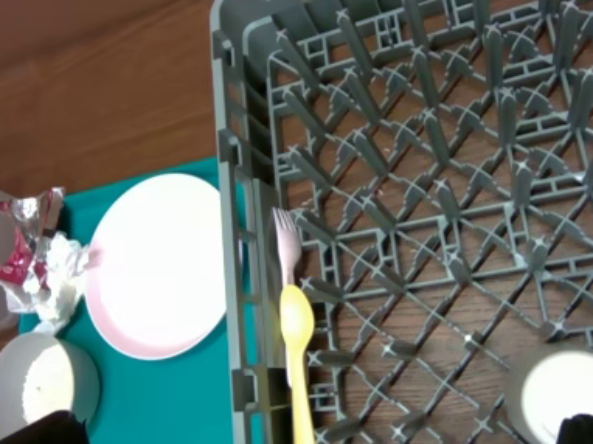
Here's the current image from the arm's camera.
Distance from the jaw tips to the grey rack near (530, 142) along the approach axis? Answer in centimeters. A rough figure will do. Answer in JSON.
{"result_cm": 34}
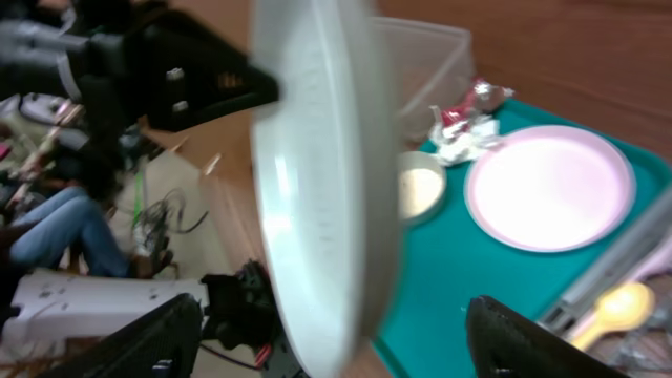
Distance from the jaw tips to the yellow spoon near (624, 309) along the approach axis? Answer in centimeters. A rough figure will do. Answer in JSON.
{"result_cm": 17}
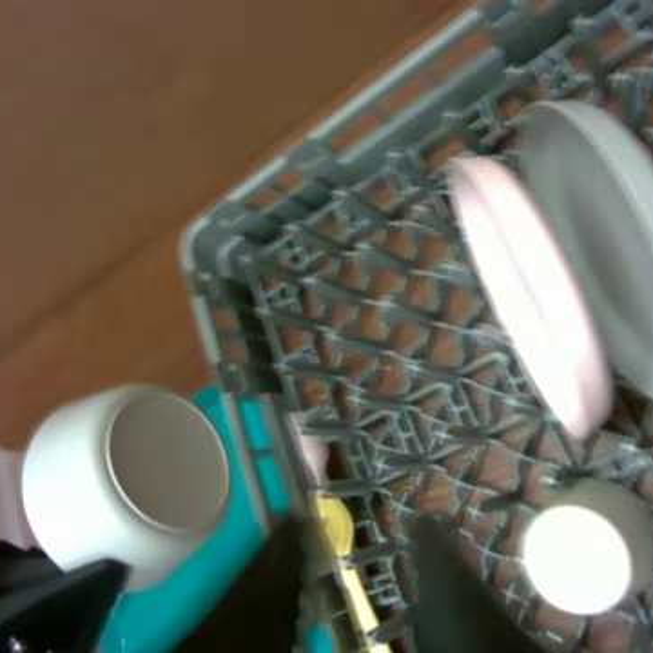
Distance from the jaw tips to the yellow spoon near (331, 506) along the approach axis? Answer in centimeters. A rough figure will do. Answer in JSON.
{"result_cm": 30}
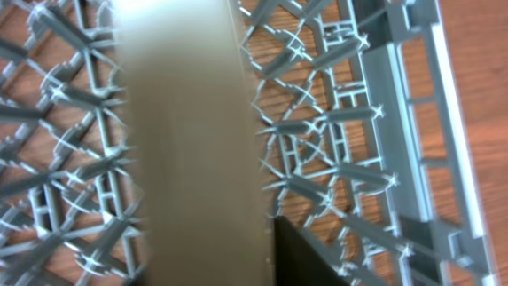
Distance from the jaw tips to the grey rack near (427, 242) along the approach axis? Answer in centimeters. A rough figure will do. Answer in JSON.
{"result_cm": 12}
